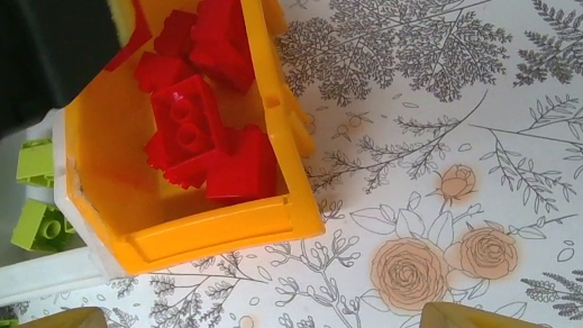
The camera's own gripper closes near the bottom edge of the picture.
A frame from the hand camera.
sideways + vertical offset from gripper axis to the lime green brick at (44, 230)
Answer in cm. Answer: 14 cm to the left, then 10 cm down
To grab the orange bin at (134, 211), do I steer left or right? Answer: left
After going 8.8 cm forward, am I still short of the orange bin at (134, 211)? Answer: yes
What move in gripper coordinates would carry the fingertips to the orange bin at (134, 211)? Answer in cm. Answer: 7 cm to the left, then 7 cm down, then 16 cm forward
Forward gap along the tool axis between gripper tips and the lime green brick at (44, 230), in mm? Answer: 176 mm
